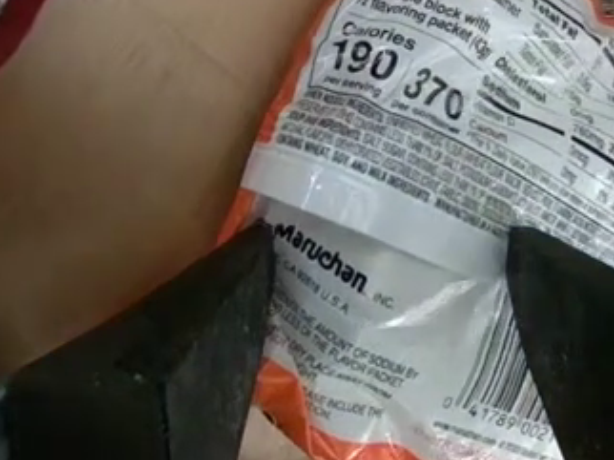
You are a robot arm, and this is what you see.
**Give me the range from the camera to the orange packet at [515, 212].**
10.2 centimeters.

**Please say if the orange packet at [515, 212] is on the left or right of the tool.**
Right.

